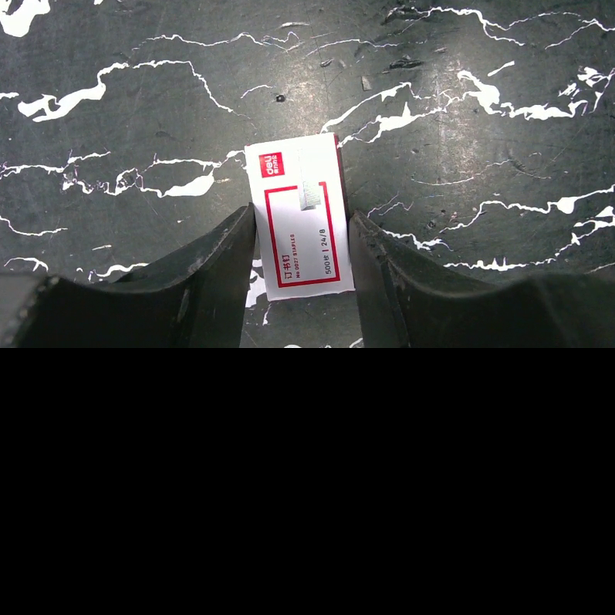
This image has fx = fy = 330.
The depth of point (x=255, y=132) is 15.7 centimetres.
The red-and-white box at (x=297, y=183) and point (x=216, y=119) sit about 5.3 centimetres from each other.
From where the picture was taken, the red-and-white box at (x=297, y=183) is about 14.0 centimetres away.
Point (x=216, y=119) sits 16.0 centimetres from the camera.
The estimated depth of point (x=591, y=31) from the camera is 13.5 centimetres.
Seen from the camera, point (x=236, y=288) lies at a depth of 11.0 centimetres.
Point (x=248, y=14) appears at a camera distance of 15.5 centimetres.
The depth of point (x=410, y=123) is 14.7 centimetres.
